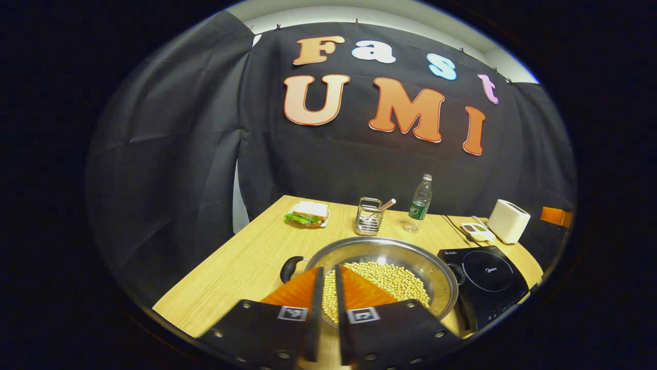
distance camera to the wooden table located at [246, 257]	309 millimeters
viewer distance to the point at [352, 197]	821 millimeters
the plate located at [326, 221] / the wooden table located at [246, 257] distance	286 millimeters
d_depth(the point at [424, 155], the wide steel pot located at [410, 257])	384 millimeters
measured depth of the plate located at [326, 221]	525 millimeters
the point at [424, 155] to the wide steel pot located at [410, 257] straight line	596 millimeters
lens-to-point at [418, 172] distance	721 millimeters
